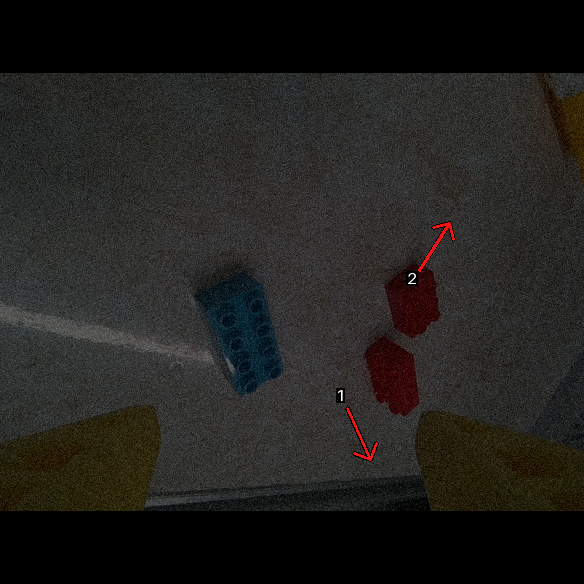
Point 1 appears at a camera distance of 0.37 meters.
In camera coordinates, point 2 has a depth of 0.28 meters.
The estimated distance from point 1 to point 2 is 0.24 meters.
